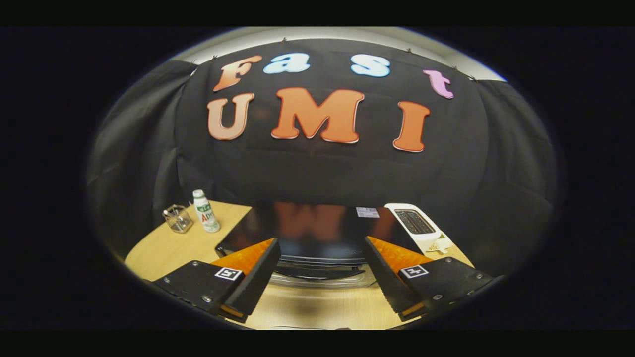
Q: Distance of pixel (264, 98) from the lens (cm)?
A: 64.7 cm
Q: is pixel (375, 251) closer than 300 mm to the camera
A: yes
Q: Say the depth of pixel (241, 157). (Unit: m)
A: 0.792 m
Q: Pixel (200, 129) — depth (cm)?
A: 73.2 cm
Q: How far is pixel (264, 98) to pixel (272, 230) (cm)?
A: 71.1 cm
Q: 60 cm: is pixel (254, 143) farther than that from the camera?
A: yes
